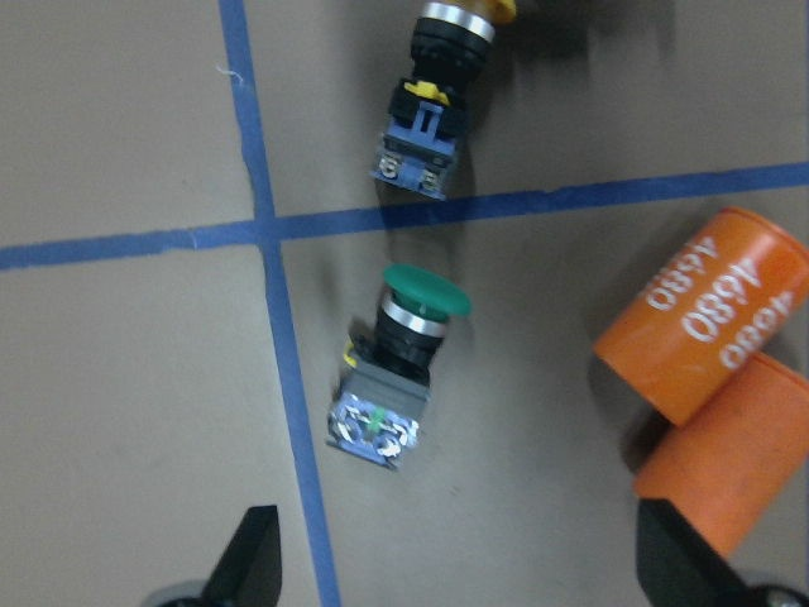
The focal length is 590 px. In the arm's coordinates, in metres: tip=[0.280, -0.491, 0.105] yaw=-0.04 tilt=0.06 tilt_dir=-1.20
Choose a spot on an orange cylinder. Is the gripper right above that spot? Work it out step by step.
Orange cylinder: at (737, 281)
Spot straight below the gripper: (430, 390)
Offset right in the picture ≈ 0.118 m
Offset up in the picture ≈ 0.052 m
Picture right, in the arm's axes = (cos(yaw), sin(yaw)) = (cos(-0.04), sin(-0.04)) = (0.999, -0.040)
Picture up, in the arm's axes = (-sin(yaw), cos(yaw)) = (0.040, 0.999)
Move = offset right × picture right + offset up × picture up = 0.118 × (0.999, -0.040) + 0.052 × (0.040, 0.999) = (0.120, 0.047) m
New position = tip + move = (0.280, -0.491) + (0.120, 0.047) = (0.400, -0.444) m
Length of the move = √(0.120² + 0.047²) = 0.129 m
Lined up (within 0.02 m)? 0.129 ≥ 0.02, so no
